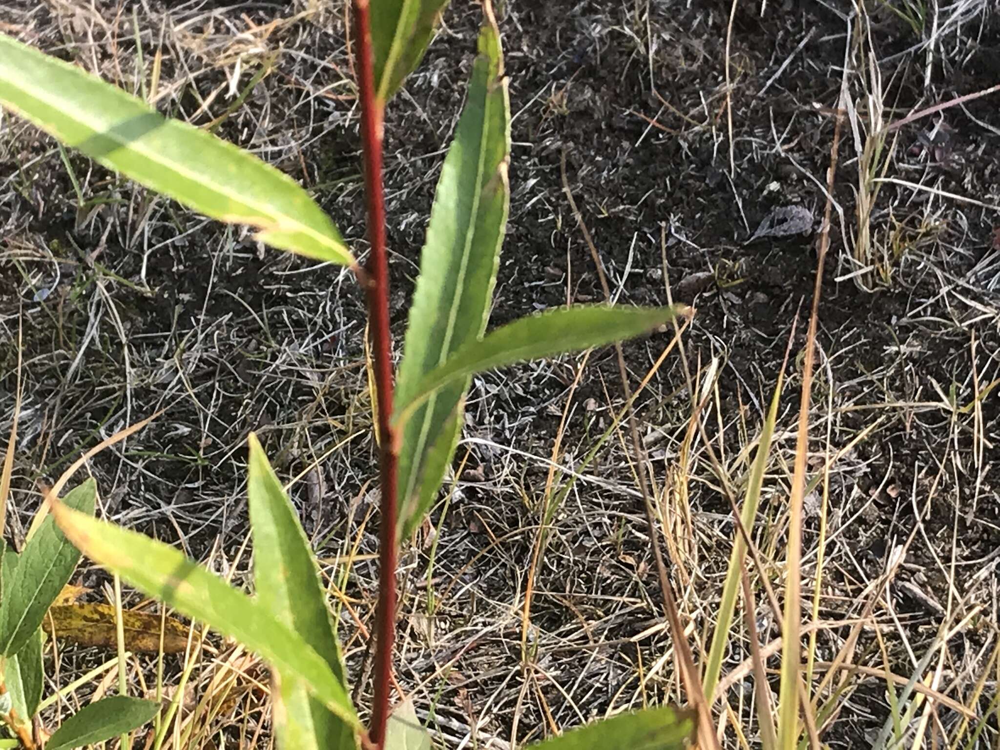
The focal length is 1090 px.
Which of these is closer to the viewer: the gray dead leaf fragment at 785,222 or the dry grass blade at 80,463?
A. the dry grass blade
B. the gray dead leaf fragment
=> A. the dry grass blade
How far back from the lens is the drooping green leaf at 456,275?
A. 51.6in
B. 12.4in
C. 6.1in
D. 25.3in
=> C. 6.1in
What distance separates the yellowing leaf at 104,629 from the camera?
A. 5.4in
B. 10.3in
=> B. 10.3in
What's the distance to the surface at 16,97 from the camera position?
A. 1.8in
B. 5.0in
C. 3.0in
=> B. 5.0in
